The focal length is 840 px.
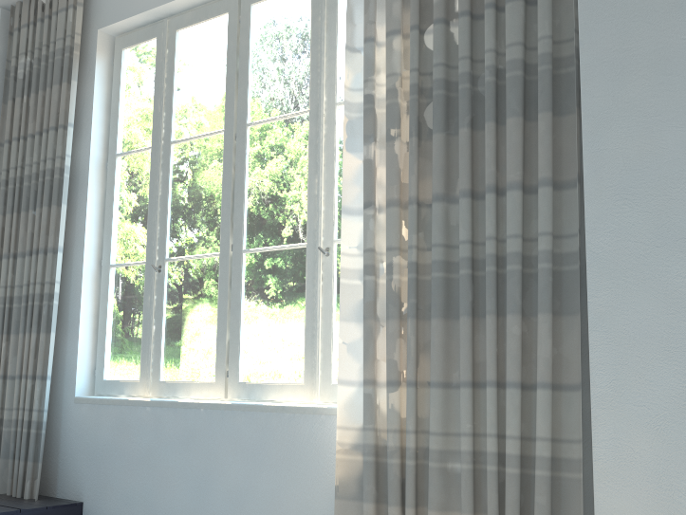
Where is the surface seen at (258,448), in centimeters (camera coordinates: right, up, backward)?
(-35, -80, -355)

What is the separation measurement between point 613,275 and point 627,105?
0.54 metres

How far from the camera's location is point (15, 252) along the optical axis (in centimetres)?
471

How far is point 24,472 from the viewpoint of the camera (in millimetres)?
4367

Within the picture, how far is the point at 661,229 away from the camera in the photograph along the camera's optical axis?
2.52 metres

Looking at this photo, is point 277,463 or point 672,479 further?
point 277,463

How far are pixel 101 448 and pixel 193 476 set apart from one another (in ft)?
2.20

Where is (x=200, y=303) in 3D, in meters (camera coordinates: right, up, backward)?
(-0.68, -0.22, -4.02)

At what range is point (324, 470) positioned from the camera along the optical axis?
131 inches

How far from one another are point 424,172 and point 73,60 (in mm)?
2388

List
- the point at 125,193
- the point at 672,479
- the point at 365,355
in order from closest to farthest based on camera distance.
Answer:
the point at 672,479 → the point at 365,355 → the point at 125,193

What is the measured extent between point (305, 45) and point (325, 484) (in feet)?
6.29

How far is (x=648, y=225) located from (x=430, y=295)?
844 mm

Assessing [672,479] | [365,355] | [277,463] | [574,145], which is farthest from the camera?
[277,463]

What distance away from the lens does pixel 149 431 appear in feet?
13.0

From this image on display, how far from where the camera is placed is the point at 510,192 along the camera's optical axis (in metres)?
2.85

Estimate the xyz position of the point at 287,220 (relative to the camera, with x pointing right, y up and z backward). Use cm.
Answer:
(-25, 17, -375)

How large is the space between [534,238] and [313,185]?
45.6 inches

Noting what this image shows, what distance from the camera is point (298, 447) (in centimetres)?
342

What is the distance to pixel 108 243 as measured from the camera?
4500mm

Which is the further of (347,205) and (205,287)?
(205,287)

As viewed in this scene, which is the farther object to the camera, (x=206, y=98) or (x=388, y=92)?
(x=206, y=98)

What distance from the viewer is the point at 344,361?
3.20 m
